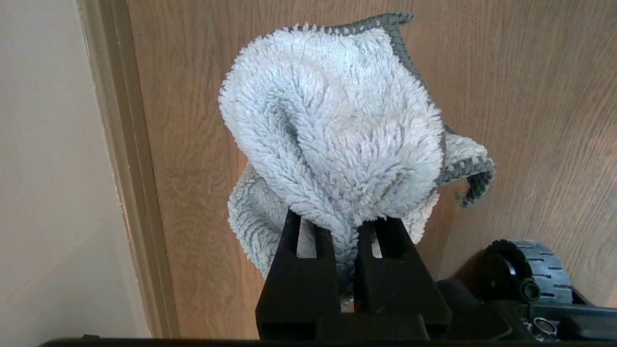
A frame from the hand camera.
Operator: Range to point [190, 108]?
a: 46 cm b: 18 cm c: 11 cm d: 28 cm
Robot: a
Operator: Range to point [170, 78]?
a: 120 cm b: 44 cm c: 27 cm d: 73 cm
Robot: b
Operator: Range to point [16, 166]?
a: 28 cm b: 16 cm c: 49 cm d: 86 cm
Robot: a
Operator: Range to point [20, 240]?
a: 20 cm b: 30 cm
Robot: b
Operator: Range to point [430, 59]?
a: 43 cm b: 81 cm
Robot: a
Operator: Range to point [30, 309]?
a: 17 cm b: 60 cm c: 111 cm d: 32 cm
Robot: d
